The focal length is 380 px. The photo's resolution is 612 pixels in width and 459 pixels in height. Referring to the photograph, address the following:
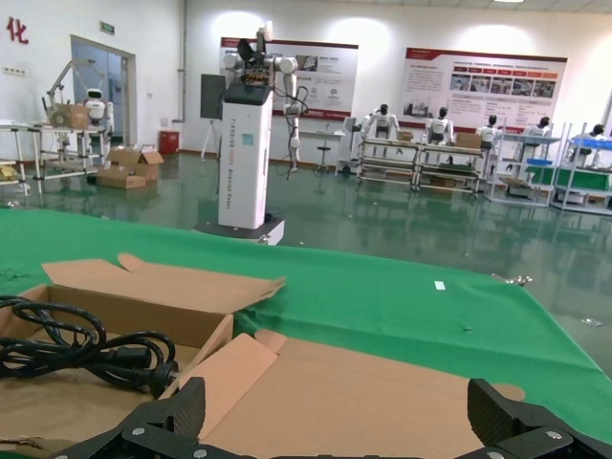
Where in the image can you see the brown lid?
[382,382]

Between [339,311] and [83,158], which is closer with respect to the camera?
[339,311]

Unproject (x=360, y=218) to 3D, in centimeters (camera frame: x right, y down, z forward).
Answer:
(58.9, -14.8, 418.1)

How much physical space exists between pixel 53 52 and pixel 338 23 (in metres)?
4.178

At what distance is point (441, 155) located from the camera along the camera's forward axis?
5840 mm

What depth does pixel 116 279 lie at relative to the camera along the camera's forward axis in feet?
1.874

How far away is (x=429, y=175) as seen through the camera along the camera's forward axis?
5.886m

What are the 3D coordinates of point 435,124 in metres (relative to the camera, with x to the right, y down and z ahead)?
(1.963, -1.648, 5.749)

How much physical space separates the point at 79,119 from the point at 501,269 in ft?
16.250

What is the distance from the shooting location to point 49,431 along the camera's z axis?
0.323 metres

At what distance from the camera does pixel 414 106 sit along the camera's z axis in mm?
6185

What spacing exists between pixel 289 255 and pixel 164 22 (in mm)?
7101

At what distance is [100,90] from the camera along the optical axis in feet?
18.050

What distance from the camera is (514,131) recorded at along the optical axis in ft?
19.501

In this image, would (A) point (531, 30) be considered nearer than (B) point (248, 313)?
No

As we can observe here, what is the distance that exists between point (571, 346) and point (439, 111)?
622.3 centimetres

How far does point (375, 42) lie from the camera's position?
238.71 inches

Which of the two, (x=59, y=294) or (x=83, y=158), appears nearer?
(x=59, y=294)
